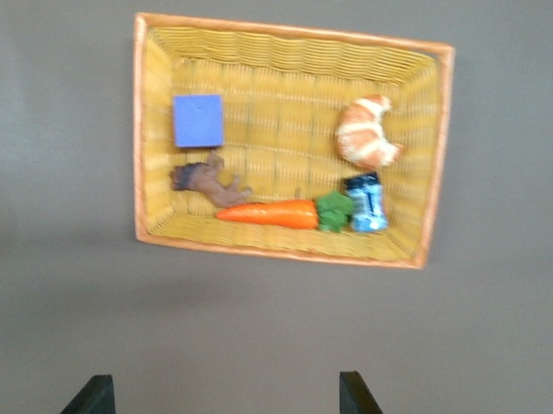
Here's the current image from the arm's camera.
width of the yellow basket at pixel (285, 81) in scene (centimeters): 39.8
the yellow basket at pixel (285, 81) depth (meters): 0.534
